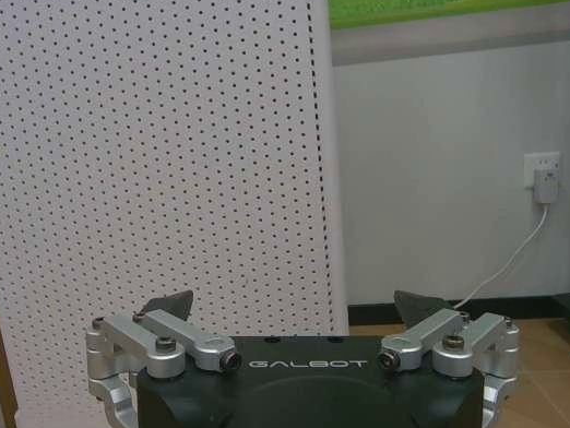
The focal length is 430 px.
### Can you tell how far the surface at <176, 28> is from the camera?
551 mm

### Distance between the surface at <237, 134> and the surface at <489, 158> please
757 mm

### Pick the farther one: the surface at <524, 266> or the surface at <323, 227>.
The surface at <524, 266>

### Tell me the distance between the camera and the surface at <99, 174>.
601 mm

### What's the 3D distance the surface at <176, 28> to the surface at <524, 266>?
1029 mm

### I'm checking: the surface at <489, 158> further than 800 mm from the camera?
Yes

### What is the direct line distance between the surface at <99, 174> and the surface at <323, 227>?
325 mm

